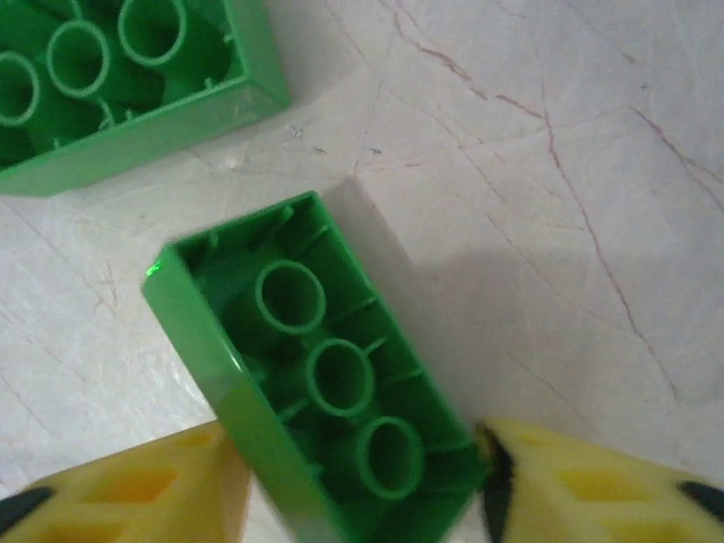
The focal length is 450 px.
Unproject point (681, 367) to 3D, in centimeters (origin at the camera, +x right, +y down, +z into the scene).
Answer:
(6.2, 1.8, 8.5)

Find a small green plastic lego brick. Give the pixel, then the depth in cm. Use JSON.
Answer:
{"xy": [327, 373], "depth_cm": 8.0}

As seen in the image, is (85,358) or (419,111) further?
(85,358)

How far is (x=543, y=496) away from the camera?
0.061 meters

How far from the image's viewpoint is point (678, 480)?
0.209 feet

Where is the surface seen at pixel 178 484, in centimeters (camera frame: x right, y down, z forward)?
(-2.6, 3.1, 6.4)

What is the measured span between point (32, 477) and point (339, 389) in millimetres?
102

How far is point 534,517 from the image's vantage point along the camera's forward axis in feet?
0.209

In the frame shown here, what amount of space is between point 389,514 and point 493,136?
7.3cm

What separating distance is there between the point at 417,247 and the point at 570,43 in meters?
0.047

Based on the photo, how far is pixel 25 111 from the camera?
8.8 cm

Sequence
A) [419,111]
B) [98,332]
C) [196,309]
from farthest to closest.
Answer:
[98,332] → [419,111] → [196,309]

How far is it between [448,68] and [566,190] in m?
0.033

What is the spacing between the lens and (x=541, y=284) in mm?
88

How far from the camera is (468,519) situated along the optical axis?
97 mm

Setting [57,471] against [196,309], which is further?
[57,471]

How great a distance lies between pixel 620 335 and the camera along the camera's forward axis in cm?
8.6

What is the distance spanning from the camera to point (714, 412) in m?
0.084
